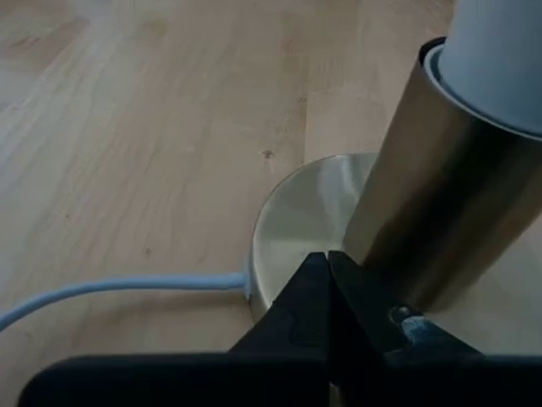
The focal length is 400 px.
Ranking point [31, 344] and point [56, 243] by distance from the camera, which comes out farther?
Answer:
point [56, 243]
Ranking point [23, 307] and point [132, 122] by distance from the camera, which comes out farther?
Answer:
point [132, 122]
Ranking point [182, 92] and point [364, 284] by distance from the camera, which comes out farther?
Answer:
point [182, 92]
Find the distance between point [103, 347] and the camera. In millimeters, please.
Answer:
~137 mm
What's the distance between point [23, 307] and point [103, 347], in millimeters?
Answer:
~32 mm
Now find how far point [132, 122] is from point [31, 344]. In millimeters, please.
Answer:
~120 mm
